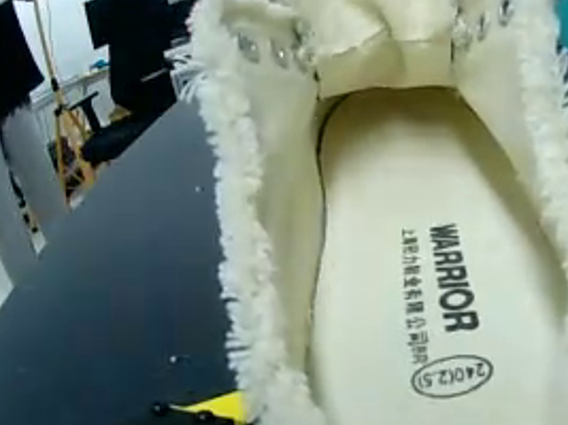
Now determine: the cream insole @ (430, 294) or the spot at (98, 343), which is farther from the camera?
the spot at (98, 343)
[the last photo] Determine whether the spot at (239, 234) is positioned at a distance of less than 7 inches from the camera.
yes
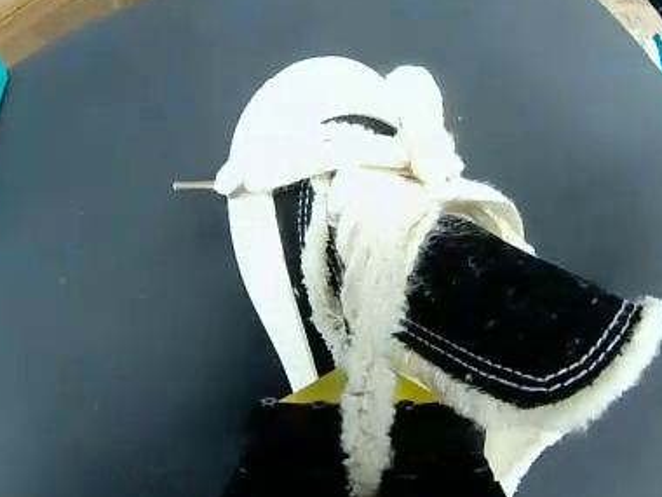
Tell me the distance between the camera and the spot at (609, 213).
9.3 inches
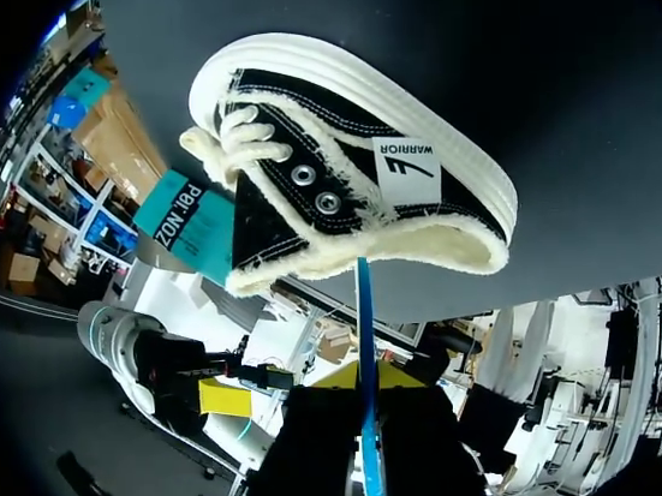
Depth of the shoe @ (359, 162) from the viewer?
4.6 inches
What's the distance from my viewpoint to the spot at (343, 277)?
20.7 inches
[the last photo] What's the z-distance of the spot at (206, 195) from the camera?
18.1 inches
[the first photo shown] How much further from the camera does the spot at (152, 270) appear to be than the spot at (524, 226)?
4.2 inches
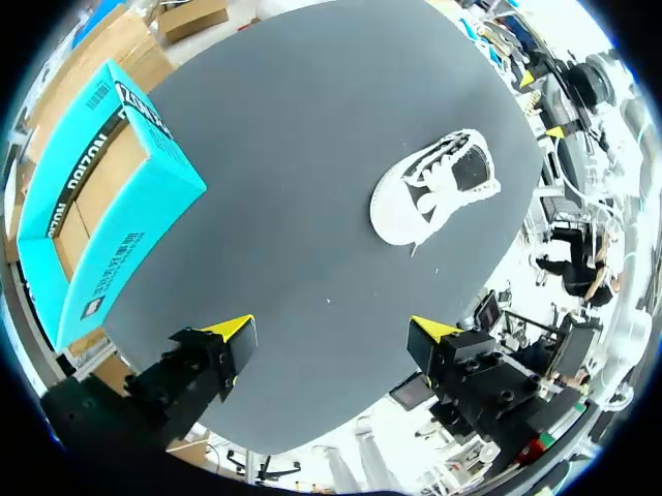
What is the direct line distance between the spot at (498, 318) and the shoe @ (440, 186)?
48.4 inches
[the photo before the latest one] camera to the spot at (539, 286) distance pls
7.8 inches
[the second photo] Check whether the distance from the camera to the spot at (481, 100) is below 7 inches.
no
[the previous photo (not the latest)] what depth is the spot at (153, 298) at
115.8 inches
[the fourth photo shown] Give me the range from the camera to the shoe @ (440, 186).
9.2 inches
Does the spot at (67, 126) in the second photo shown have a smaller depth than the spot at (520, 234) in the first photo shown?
no
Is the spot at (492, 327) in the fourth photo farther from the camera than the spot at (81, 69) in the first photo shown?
no
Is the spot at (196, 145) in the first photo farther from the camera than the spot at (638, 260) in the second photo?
yes
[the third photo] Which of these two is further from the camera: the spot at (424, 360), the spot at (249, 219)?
the spot at (424, 360)
